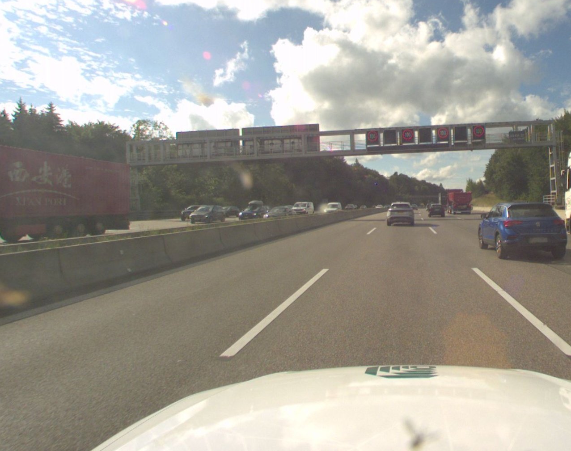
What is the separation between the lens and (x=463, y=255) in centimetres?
1186

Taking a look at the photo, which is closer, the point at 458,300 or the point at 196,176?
the point at 458,300

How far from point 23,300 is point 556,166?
4621cm

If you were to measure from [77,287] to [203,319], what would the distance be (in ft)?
12.9

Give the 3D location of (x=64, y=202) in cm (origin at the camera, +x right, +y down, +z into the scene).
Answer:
(-994, -115, 2385)

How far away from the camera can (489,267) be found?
9323mm

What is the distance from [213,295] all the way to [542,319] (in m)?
5.44

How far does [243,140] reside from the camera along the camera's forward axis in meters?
51.9

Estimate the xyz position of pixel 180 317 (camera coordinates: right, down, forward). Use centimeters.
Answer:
(-133, 123, 660)

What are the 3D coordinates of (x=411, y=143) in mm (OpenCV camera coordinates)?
(13632, -8691, 44627)

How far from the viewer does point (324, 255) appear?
1321 cm

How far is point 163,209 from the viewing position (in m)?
66.9

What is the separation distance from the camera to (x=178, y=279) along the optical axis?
32.8 feet

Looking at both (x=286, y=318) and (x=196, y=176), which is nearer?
(x=286, y=318)

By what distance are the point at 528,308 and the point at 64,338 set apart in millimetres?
5882

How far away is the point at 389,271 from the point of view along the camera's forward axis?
9.59 metres

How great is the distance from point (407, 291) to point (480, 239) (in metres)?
10.7

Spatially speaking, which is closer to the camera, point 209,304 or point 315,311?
point 315,311

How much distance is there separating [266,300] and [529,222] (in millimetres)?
6151

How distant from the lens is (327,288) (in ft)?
26.3

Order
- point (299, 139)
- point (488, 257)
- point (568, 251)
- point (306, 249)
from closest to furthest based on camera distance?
1. point (568, 251)
2. point (488, 257)
3. point (306, 249)
4. point (299, 139)

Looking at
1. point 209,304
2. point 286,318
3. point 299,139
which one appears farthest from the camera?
point 299,139

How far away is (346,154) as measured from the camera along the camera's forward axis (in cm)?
4836
